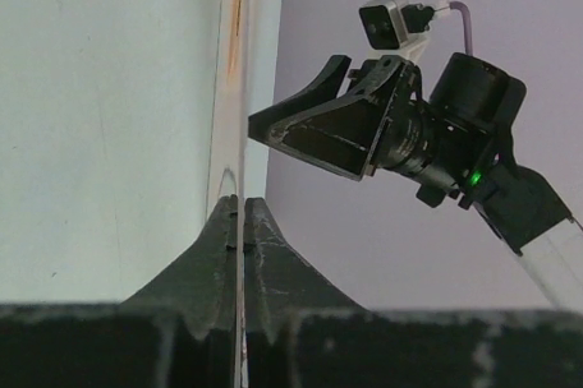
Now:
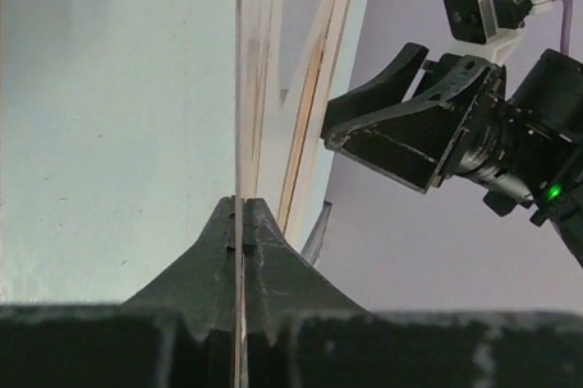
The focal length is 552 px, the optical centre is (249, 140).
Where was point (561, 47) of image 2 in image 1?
[466, 50]
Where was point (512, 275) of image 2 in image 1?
[450, 263]
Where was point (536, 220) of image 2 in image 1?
[463, 204]
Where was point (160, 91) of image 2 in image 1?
[72, 104]
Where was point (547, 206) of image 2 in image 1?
[471, 190]
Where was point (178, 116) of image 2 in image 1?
[94, 129]
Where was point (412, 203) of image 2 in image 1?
[349, 207]
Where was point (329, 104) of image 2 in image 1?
[251, 115]
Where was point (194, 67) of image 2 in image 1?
[106, 81]
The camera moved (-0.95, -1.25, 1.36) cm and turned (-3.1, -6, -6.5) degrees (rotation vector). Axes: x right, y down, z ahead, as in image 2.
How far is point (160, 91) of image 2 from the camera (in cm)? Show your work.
In image 1: (72, 104)
Lens distortion: small
Without the rotation = (72, 104) rotated by (3.1, 6, 6.5) degrees = (140, 59)
Parallax in y = 59 - 91 = -32 px
Pixels from centre = 59 - 140 = -81 px
Depth = (focal length * move down - pixels from centre * move ahead) / parallax = (552 * (-1.25) - (-81) * 1.36) / (-32) = (-690 - (-110.16)) / (-32) = -579.84 / (-32) = 18.1 cm
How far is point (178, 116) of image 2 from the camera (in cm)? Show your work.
In image 1: (94, 129)
Lens distortion: small
Without the rotation = (94, 129) rotated by (3.1, 6, 6.5) degrees = (158, 86)
Parallax in y = 86 - 116 = -30 px
Pixels from centre = 86 - 140 = -54 px
Depth = (focal length * move down - pixels from centre * move ahead) / parallax = (552 * (-1.25) - (-54) * 1.36) / (-30) = (-690 - (-73.44)) / (-30) = -616.56 / (-30) = 20.6 cm
